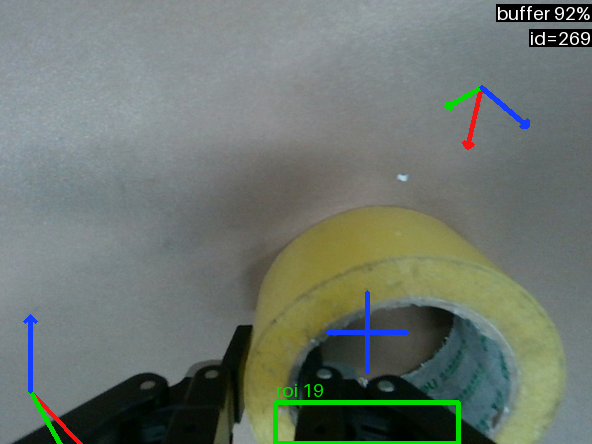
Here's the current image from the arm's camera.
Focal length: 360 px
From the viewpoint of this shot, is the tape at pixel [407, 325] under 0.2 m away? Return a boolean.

True

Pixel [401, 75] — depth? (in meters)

0.129

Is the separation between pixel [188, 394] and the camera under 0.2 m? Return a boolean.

True

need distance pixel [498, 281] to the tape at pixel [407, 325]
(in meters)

0.066

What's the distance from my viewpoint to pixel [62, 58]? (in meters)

0.126

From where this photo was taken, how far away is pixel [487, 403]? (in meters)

0.128

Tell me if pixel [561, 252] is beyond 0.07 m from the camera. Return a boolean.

True

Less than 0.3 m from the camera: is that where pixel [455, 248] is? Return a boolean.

True

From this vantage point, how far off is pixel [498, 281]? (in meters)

0.104

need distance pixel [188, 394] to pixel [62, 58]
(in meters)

0.122

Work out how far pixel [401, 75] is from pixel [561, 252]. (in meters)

0.103

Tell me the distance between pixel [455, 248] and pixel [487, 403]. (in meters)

0.061

